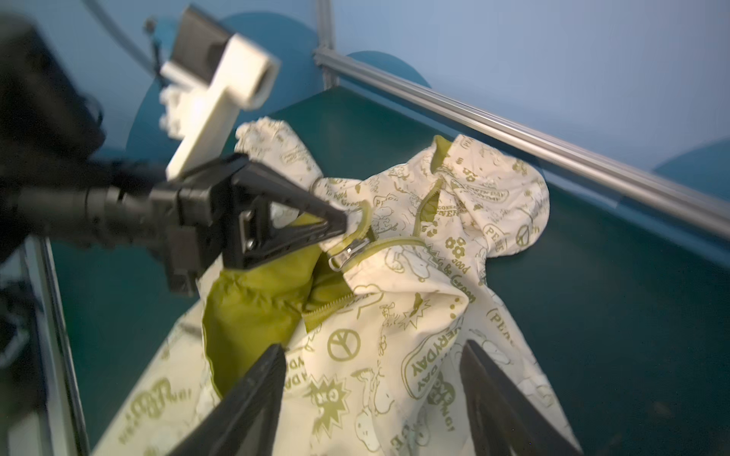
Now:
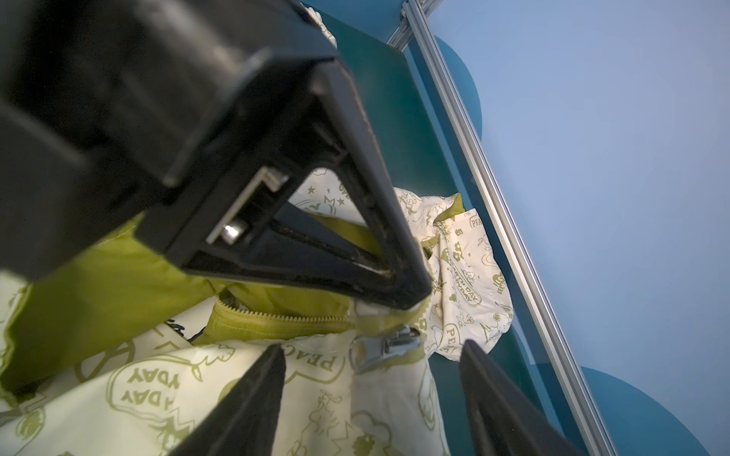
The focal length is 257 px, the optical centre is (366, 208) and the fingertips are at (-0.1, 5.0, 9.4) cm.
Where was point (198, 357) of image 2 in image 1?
[304, 340]
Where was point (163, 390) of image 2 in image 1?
[297, 371]
